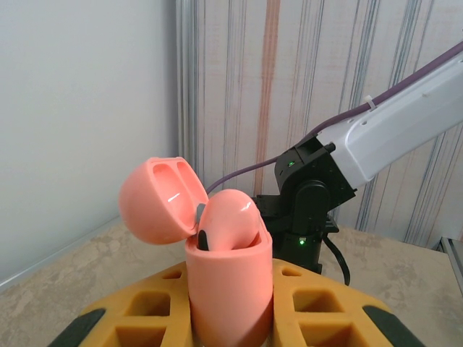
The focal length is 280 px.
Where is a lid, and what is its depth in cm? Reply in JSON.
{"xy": [161, 194], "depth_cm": 6.4}
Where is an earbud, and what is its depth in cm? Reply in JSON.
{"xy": [230, 217], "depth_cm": 6.8}
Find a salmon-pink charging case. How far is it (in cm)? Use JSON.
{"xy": [230, 280], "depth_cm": 6.0}
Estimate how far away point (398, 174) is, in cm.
67.0
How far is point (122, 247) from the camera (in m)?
0.59
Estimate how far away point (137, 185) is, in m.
0.07
